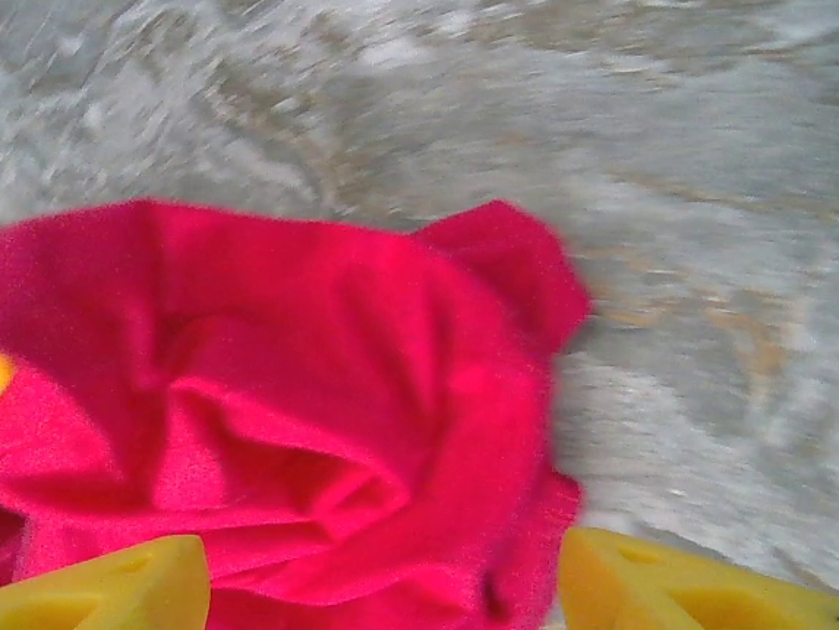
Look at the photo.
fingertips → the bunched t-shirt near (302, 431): 8.0 cm
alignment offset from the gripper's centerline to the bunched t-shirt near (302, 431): left by 2.3 cm, then down by 2.4 cm
